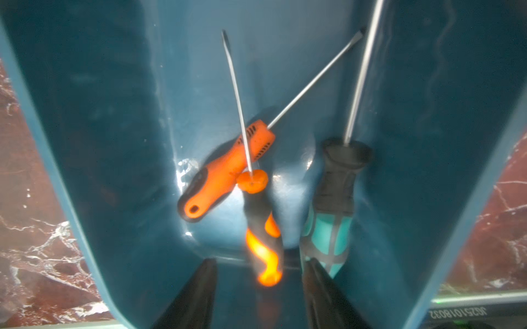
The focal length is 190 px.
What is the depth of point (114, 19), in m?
0.092
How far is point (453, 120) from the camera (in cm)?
6.9
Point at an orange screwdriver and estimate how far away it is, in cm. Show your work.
Location: (264, 235)
Edges: (235, 74), (272, 286)
Apparent size = √((272 - 235)² + (286 - 74)²) = 215 px
Real size ≈ 14.3 cm
Depth = focal length × real size / apparent size = 190 × 14.3 / 215 = 12.6 cm
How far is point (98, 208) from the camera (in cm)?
9.3
